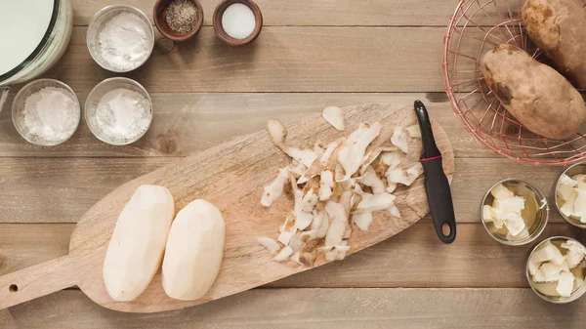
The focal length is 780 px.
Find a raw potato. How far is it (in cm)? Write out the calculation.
Pixel: (138, 242)
Opposite edges: (117, 300), (158, 186)
Size in the image = √((158 − 117)² + (300 − 186)²) = 121 px
True size ≈ 14.5 cm
Depth = focal length × true size ÷ size in the image = 780 × 14.5 ÷ 121 = 93.5 cm
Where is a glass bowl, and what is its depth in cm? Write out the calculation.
Pixel: (538, 217)
Opposite edges: (500, 242), (536, 186)
Size in the image = √((536 − 500)² + (242 − 186)²) = 67 px
True size ≈ 8.5 cm
Depth = focal length × true size ÷ size in the image = 780 × 8.5 ÷ 67 = 99.0 cm
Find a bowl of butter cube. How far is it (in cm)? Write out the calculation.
Pixel: (514, 212)
Opposite edges: (482, 199), (546, 224)
Size in the image = √((546 − 482)² + (224 − 199)²) = 69 px
True size ≈ 8.7 cm
Depth = focal length × true size ÷ size in the image = 780 × 8.7 ÷ 69 = 98.3 cm
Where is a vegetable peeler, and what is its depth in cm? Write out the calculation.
Pixel: (436, 179)
Opposite edges: (419, 101), (448, 242)
Size in the image = √((448 − 419)² + (242 − 101)²) = 144 px
True size ≈ 18.0 cm
Depth = focal length × true size ÷ size in the image = 780 × 18.0 ÷ 144 = 97.5 cm
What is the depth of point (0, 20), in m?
0.949
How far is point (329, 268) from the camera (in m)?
1.023
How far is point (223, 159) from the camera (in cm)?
99.3
